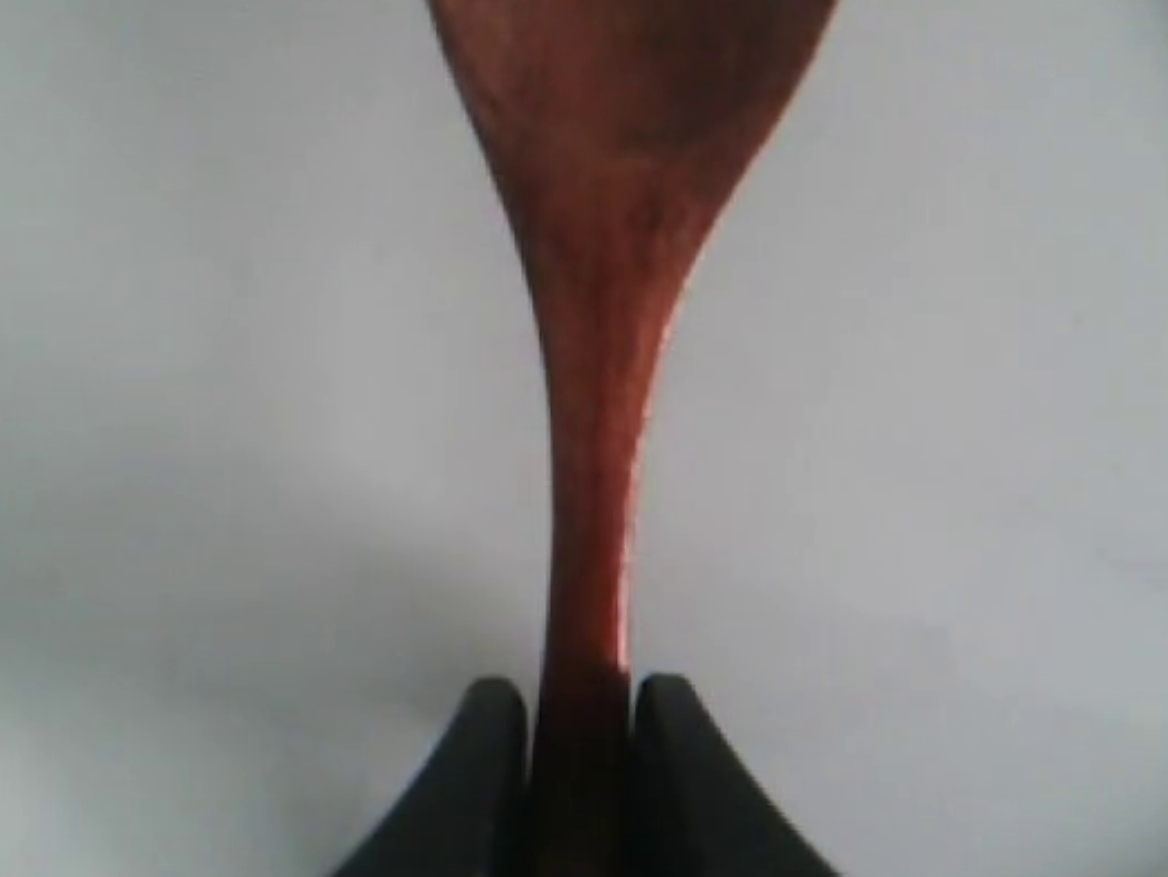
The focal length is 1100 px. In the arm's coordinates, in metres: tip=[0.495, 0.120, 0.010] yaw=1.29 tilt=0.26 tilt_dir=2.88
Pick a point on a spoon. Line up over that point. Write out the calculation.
Spoon: pixel (625, 97)
Where the gripper would land: (578, 758)
Offset right in the picture ~ 0.003 m
Offset up in the picture ~ 0.066 m
Picture right, in the arm's axes = (cos(yaw), sin(yaw)) = (cos(1.29), sin(1.29)) = (0.277, 0.961)
Picture up, in the arm's axes = (-sin(yaw), cos(yaw)) = (-0.961, 0.277)
Move = offset right * picture right + offset up * picture up = 0.003 * (0.277, 0.961) + 0.066 * (-0.961, 0.277) = (-0.063, 0.021) m
Target = tip + move = (0.495, 0.120) + (-0.063, 0.021) = (0.432, 0.141) m
Length of the move = sqrt((-0.063)**2 + 0.021**2) = 0.066 m
Already lined up (within 0.02 m)? 0.066 >= 0.02, so no
